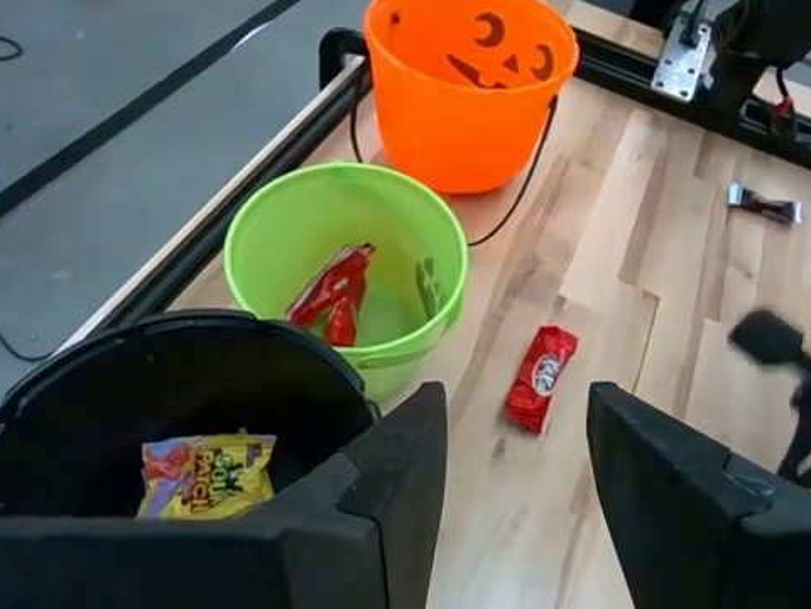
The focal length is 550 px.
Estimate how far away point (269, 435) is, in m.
0.344
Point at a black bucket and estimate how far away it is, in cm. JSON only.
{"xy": [110, 408], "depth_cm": 28.7}
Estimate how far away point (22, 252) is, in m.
1.373
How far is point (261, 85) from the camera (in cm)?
184.9
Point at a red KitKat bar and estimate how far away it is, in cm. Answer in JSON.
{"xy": [541, 374], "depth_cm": 42.0}
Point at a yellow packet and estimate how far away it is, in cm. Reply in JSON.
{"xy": [201, 469], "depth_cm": 32.5}
